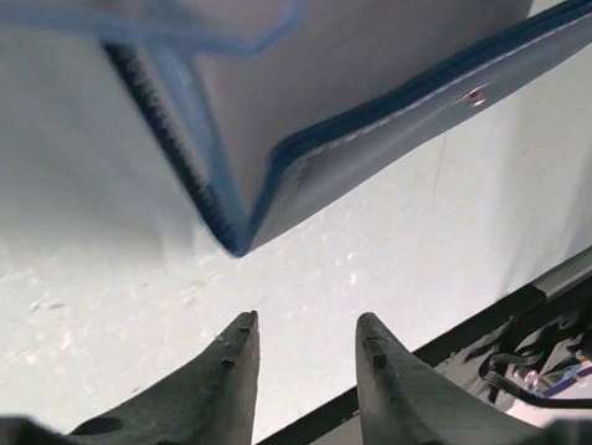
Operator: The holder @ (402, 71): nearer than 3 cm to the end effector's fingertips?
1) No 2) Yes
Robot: 1
